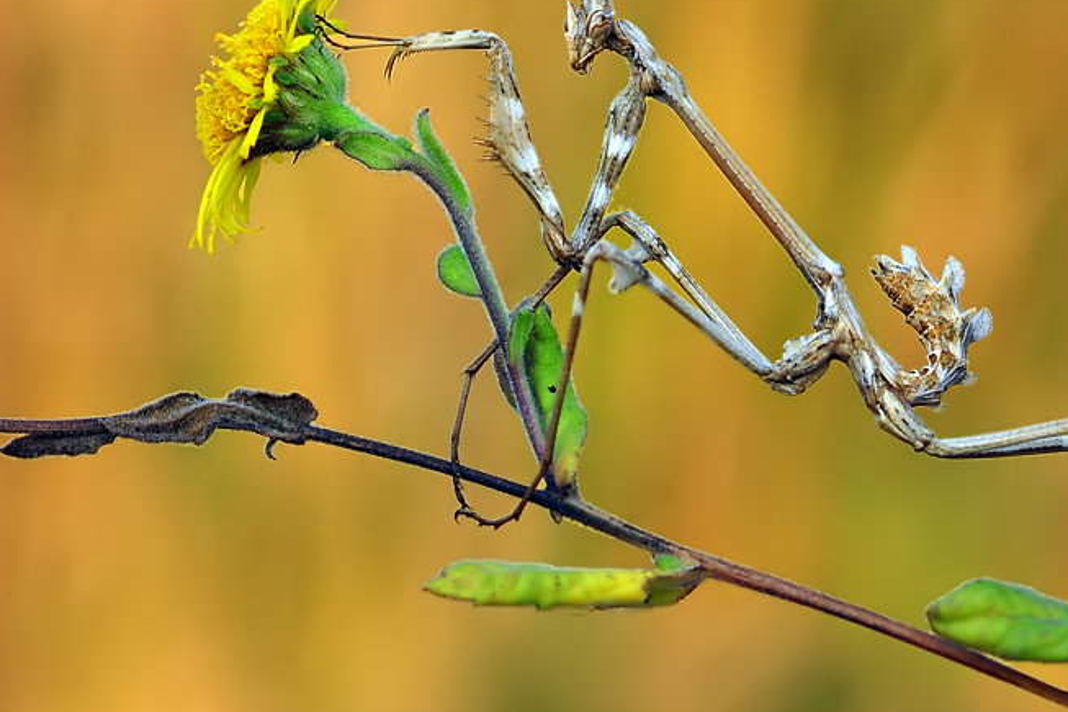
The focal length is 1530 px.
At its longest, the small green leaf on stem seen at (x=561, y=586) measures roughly 0.7 in.
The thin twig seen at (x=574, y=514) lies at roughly 4.1 in from the camera.
